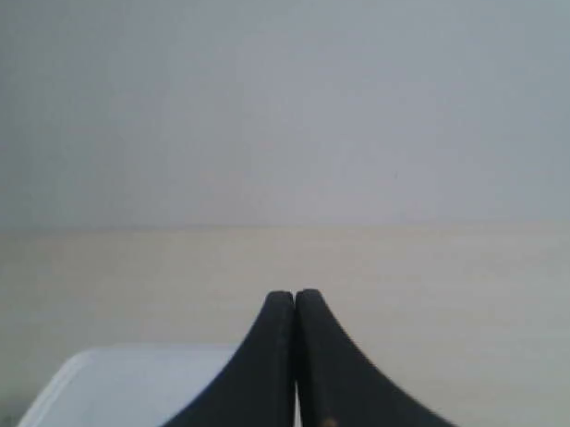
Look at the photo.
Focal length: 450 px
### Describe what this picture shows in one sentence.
A dark two-fingered gripper reaches in from the bottom edge in front of a white, tray-like object on a pale beige surface, with a plain greyish wall behind.

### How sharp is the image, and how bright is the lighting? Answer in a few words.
Blurry and rather dim

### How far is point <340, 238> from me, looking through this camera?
about 27.3 inches

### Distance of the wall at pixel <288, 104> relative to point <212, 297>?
about 11.8 inches

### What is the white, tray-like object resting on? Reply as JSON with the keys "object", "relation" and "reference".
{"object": "white tray-like object", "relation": "on", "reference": "pale beige surface"}

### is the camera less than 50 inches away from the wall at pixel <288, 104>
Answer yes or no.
yes

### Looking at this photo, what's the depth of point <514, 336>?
about 18.5 inches

